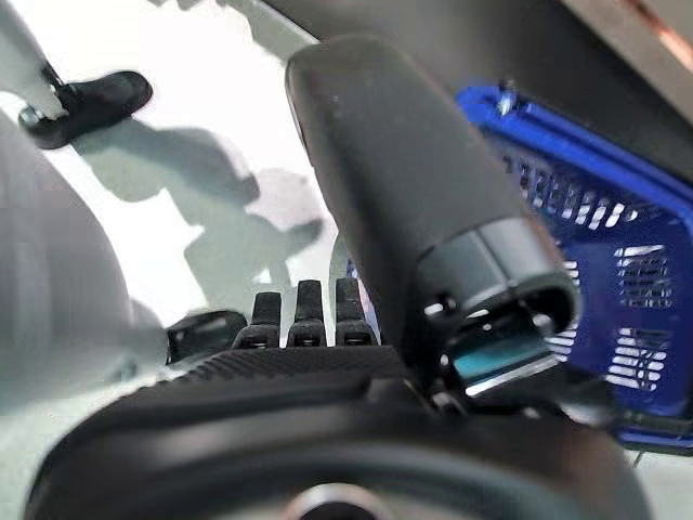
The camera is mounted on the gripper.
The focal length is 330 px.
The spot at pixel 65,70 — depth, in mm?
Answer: About 525 mm
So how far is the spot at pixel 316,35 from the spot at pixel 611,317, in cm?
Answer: About 70.1 cm
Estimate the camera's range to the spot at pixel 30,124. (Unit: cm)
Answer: About 46.0 cm
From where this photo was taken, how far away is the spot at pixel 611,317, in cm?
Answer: About 50.1 cm
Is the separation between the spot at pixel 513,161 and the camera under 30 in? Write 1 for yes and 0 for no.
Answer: 1
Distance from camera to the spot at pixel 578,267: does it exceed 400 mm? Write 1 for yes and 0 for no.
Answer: 1
